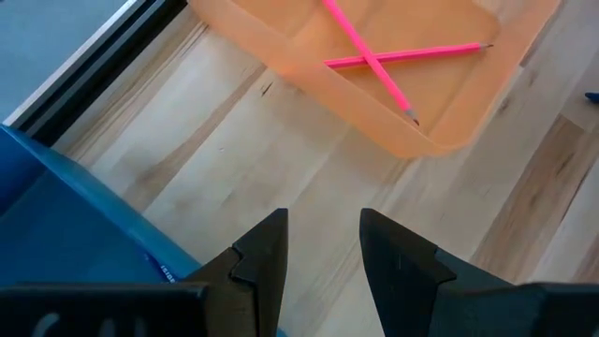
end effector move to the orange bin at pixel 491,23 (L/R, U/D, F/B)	right by 165 millimetres; up by 89 millimetres; forward by 211 millimetres
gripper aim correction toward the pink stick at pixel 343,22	right by 26 millimetres; up by 87 millimetres
